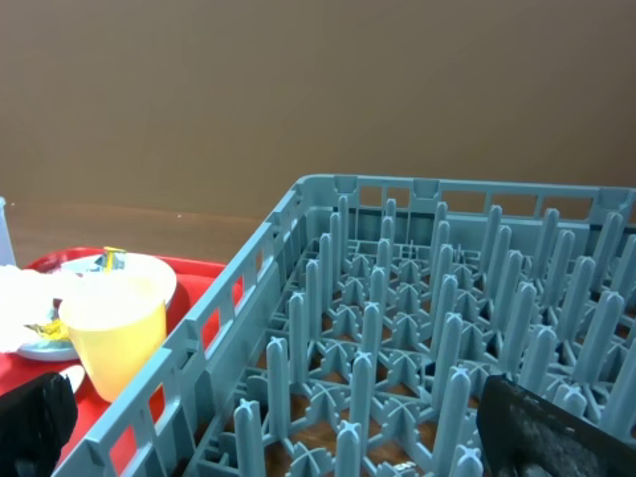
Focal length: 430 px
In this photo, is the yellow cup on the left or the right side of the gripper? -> Left.
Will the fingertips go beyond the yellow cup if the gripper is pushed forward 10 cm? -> No.
